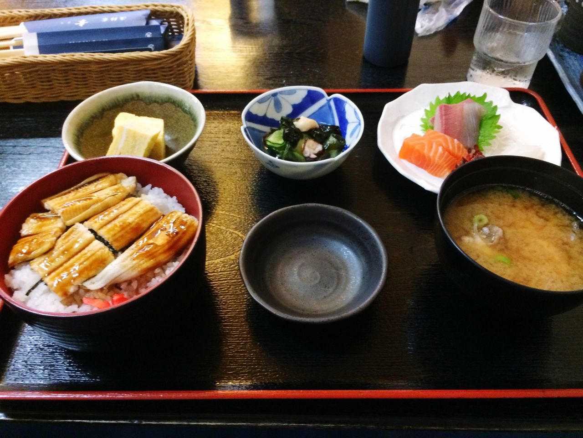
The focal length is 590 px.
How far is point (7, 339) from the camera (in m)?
0.38
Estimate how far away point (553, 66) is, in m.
0.60
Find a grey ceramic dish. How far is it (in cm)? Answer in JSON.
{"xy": [314, 263], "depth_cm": 41.2}
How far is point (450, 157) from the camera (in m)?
0.47
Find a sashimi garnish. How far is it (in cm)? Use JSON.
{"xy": [484, 122], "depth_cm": 50.2}
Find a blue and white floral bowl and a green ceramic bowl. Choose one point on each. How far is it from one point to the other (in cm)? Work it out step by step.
Blue and white floral bowl: pixel (295, 108), depth ≈ 50.1 cm
Green ceramic bowl: pixel (138, 102), depth ≈ 48.8 cm
Offset in the image plane ≈ 13.1 cm
Depth offset = 50.1 − 48.8 = 1.3 cm
Straight-line distance = √(offset in the image plane² + depth offset²) = √(13.1² + 1.3²) = 13.2 cm
